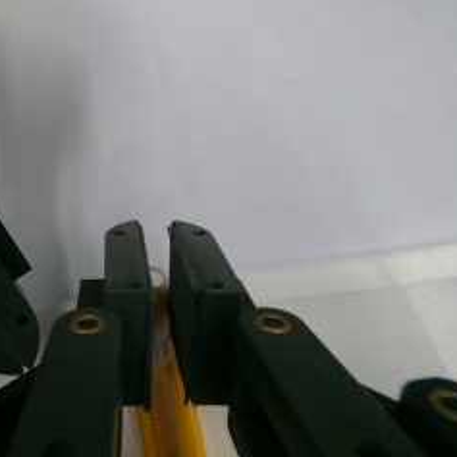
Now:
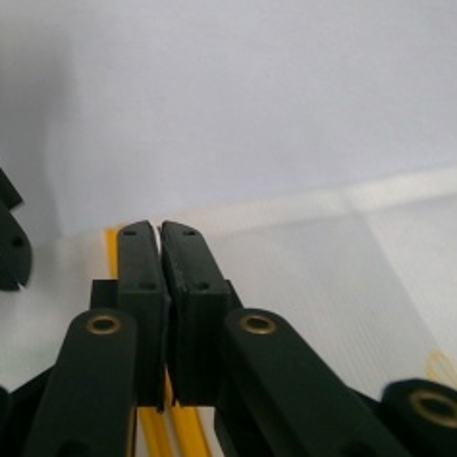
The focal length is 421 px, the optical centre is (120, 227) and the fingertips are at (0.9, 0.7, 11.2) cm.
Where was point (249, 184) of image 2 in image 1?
[278, 243]
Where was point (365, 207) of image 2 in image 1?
[406, 279]
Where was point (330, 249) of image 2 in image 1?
[367, 327]
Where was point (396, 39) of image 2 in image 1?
[442, 84]
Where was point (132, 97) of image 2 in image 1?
[153, 135]
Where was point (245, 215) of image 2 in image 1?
[275, 284]
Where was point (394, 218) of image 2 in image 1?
[438, 293]
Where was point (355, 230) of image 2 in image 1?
[394, 304]
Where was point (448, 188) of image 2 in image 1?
out of view
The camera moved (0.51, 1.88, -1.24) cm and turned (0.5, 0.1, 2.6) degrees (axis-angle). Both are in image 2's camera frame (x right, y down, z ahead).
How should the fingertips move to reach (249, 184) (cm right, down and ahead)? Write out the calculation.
Match in image 1: (278, 243)
Lens distortion: small
Without the rotation = (278, 243) rotated by (-0.5, -0.1, -2.6) degrees = (278, 240)
Shift in y = 240 - 184 = 56 px
Pixels from centre = 240 - 227 = 13 px
Depth = (focal length * move down - pixels from centre * move ahead) / shift = (421 * 1.88 - 13 * (-1.24)) / 56 = (791.48 - (-16.12)) / 56 = 807.6 / 56 = 14.4 cm
Right of the camera = (x - centre x) * depth / focal length = (249 - 120) * 14.4 / 421 = 4.4 cm
Down from the camera = (y - centre y) * depth / focal length = (184 - 227) * 14.4 / 421 = -1.5 cm
From the fingertips = (right, down, depth) - fingertips = (4.4, -1.5, 14.4) - (0.9, 0.7, 11.2) = (3.5, -2.2, 3.2) cm
Between the fingers? no
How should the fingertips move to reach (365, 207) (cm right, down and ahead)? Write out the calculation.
Match in image 1: (406, 279)
Lens distortion: small
Without the rotation = (406, 279) rotated by (-0.5, -0.1, -2.6) degrees = (407, 270)
Shift in y = 270 - 207 = 63 px
Pixels from centre = 270 - 227 = 43 px
Depth = (focal length * move down - pixels from centre * move ahead) / shift = (421 * 1.88 - 43 * (-1.24)) / 63 = (791.48 - (-53.32)) / 63 = 844.8 / 63 = 13.4 cm
Right of the camera = (x - centre x) * depth / focal length = (365 - 120) * 13.4 / 421 = 7.8 cm
Down from the camera = (y - centre y) * depth / focal length = (207 - 227) * 13.4 / 421 = -0.6 cm
From the fingertips = (right, down, depth) - fingertips = (7.8, -0.6, 13.4) - (0.9, 0.7, 11.2) = (6.9, -1.3, 2.2) cm
Between the fingers? no
